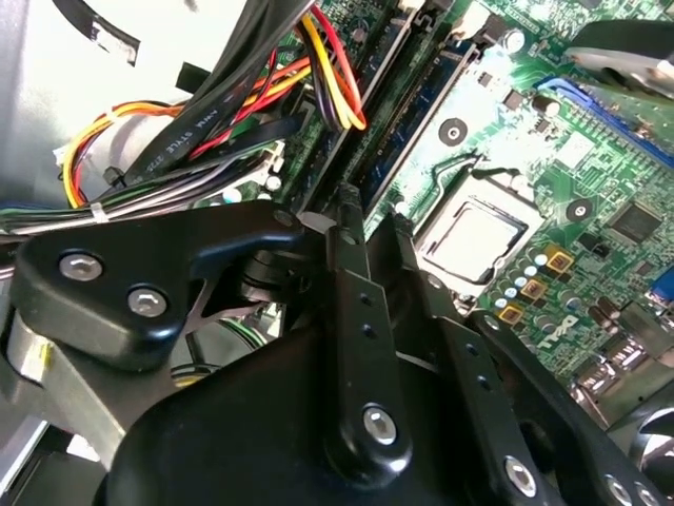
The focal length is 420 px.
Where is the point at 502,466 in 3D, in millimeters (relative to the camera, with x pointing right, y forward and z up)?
(26, 65, -34)

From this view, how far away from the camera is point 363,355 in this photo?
0.248ft

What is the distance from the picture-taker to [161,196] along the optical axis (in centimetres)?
11.7

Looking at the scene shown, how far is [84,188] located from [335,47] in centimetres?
15.4

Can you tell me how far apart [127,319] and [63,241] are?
2.1 cm

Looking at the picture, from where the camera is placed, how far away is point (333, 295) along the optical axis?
91 millimetres

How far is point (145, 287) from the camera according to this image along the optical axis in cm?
7.3

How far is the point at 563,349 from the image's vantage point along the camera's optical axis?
0.784 ft

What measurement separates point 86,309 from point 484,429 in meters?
0.068

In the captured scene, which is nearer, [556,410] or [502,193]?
[556,410]

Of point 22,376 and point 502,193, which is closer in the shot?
point 22,376

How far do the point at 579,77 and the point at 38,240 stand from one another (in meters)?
0.176

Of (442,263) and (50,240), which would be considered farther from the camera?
(442,263)

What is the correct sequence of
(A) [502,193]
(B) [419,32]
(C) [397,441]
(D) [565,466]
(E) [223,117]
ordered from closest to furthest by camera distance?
(C) [397,441] → (D) [565,466] → (E) [223,117] → (B) [419,32] → (A) [502,193]

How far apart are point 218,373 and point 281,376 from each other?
0.011m

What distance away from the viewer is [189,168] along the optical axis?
0.385 ft

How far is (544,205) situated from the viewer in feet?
0.625

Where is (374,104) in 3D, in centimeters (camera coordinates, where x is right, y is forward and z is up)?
(1.5, 16.2, 5.6)

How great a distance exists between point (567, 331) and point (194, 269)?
0.719 feet

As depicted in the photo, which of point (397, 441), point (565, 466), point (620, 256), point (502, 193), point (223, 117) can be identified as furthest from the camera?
point (620, 256)

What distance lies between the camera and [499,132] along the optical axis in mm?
172

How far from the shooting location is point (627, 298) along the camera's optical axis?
0.726ft

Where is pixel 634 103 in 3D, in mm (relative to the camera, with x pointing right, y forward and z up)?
(90, 124, 44)
